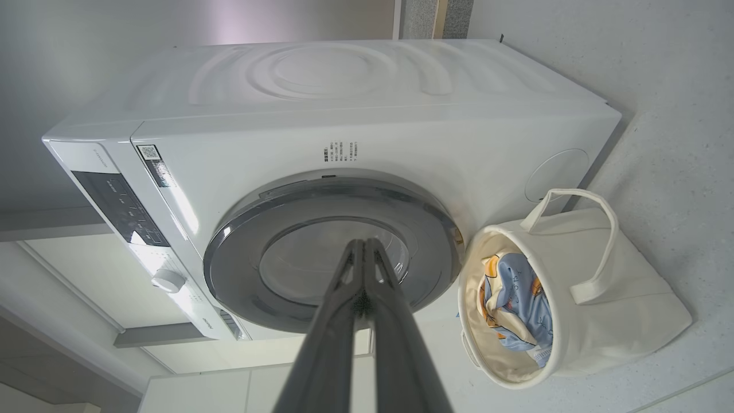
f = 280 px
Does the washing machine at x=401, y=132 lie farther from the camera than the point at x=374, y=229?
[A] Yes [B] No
[B] No
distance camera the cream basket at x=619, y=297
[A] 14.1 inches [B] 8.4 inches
[A] 14.1 inches
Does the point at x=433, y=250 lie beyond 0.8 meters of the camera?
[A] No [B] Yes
[A] No
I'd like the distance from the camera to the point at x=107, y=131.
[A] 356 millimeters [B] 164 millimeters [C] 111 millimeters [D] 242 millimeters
[A] 356 millimeters
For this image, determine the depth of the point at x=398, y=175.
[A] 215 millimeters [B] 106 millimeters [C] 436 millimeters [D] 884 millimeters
[C] 436 millimeters
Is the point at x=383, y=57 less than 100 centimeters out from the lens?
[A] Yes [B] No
[A] Yes
